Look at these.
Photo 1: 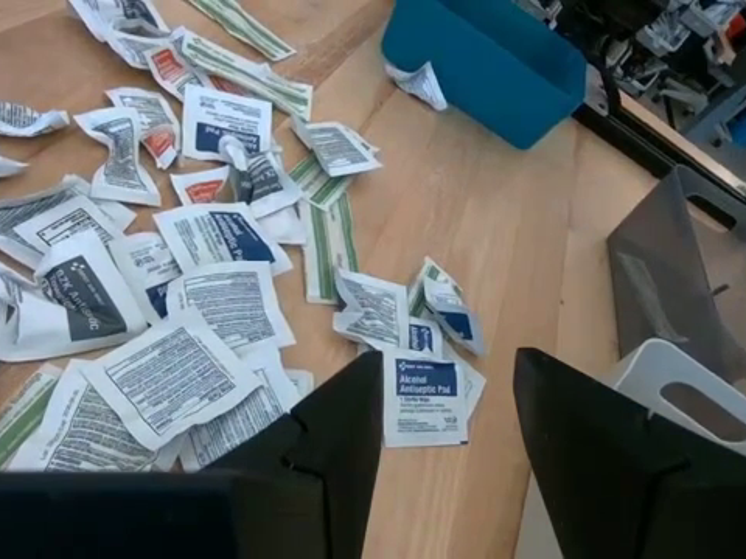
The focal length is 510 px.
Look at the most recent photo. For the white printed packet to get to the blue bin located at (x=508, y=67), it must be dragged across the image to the right.
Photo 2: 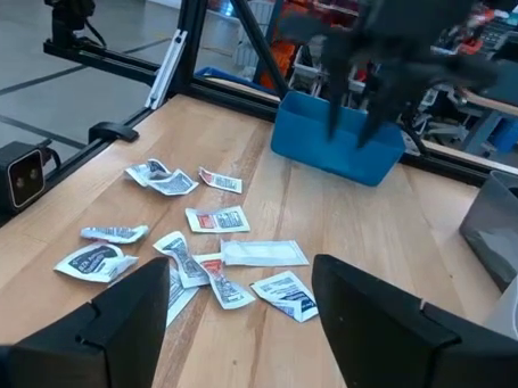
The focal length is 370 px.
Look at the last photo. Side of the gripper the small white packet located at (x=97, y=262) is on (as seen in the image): left
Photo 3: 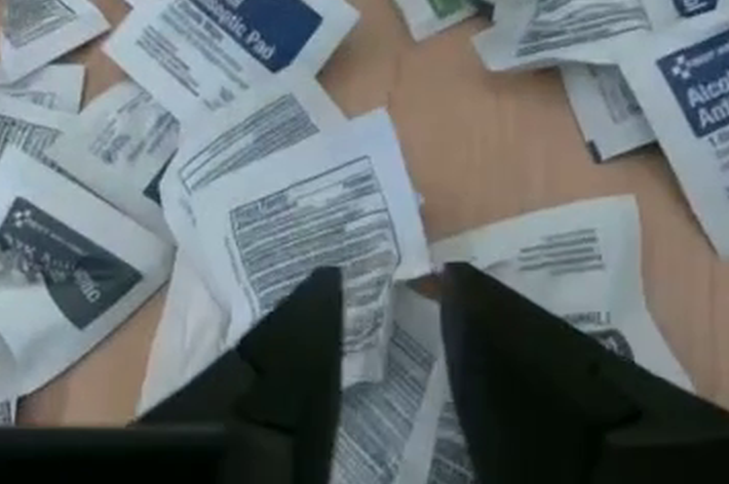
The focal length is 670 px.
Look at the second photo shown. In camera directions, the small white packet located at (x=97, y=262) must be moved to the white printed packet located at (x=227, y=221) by 10.7 cm to the right, 2.8 cm up and 9.2 cm forward.
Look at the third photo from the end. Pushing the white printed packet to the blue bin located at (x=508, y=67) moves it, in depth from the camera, farther
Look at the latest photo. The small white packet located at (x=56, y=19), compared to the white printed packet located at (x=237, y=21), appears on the left side in the image.
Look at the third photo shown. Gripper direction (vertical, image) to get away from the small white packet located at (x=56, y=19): down.
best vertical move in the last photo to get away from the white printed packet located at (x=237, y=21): down
